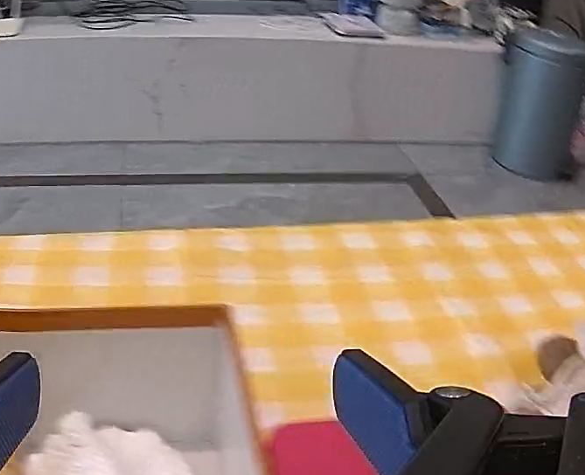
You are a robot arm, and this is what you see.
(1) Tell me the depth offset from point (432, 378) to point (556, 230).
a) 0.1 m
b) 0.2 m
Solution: b
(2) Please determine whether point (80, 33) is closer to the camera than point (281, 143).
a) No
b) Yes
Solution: b
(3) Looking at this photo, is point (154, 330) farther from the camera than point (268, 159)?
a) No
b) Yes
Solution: a
